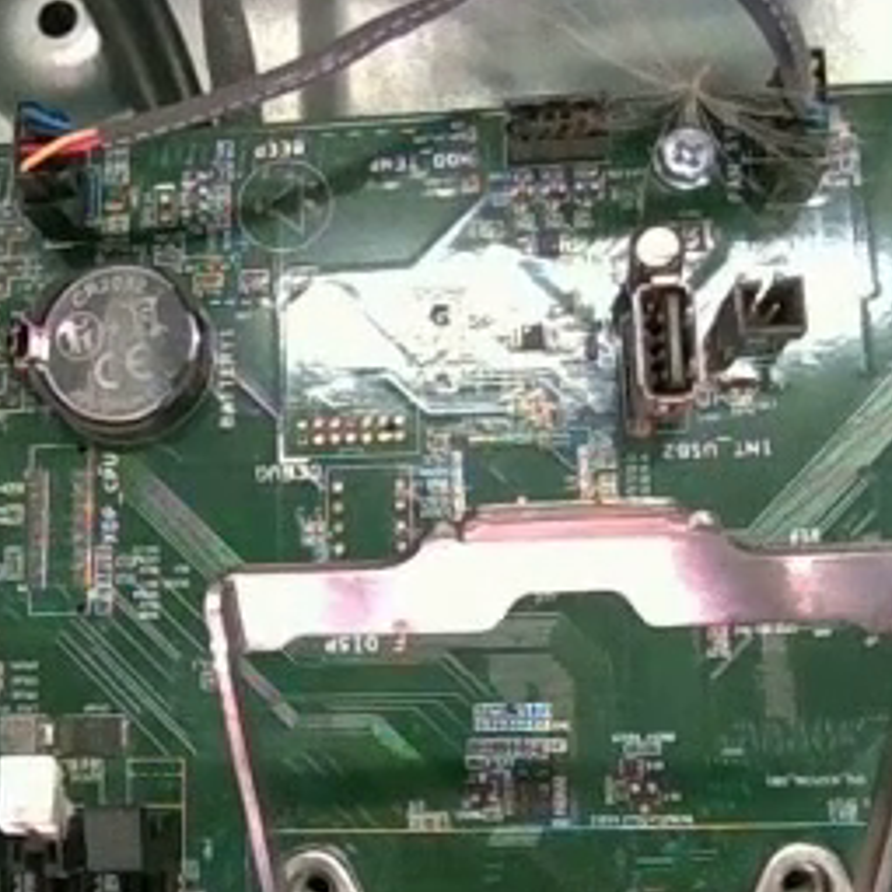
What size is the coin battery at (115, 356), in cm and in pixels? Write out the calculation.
Physical size ≈ 2.2 cm
Opposite edges: (56, 410), (188, 290)
Size in pixels = √((188 - 56)² + (410 - 290)²) = 178 px
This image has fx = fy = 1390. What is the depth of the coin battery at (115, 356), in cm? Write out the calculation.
Depth = focal length · physical size / size in pixels = 1390 · 2.2 / 178 = 17.2 cm
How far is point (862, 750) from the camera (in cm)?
15.9
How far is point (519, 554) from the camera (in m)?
0.117
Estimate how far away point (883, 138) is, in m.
0.169
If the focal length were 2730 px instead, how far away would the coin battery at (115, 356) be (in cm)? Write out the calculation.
Depth = focal length · physical size / size in pixels = 2730 · 2.2 / 178 = 33.7 cm
